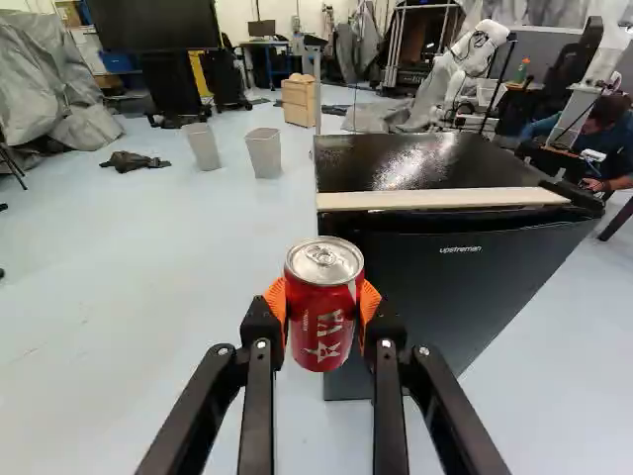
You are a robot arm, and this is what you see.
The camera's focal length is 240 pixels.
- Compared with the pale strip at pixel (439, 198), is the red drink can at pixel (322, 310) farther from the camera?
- no
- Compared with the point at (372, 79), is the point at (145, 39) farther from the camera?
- no
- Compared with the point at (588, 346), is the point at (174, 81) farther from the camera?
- yes
